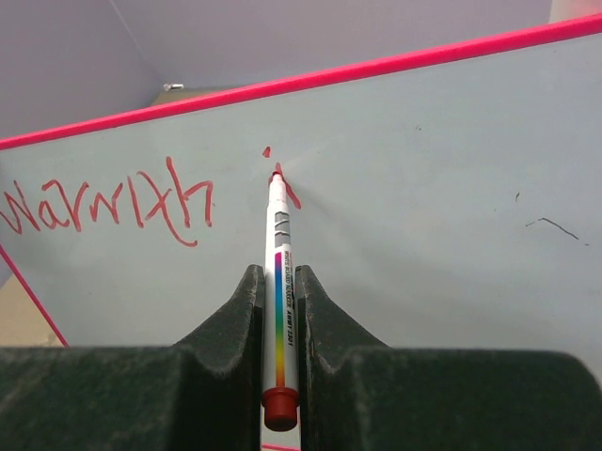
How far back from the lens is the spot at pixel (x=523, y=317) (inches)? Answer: 8.4
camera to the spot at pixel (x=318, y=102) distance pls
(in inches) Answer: 7.3
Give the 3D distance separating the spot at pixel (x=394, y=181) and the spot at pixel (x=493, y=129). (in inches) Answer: 1.8
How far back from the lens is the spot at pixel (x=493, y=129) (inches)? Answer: 6.8
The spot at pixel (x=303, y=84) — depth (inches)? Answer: 7.3
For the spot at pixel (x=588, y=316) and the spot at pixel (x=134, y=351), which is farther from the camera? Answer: spot at pixel (x=588, y=316)
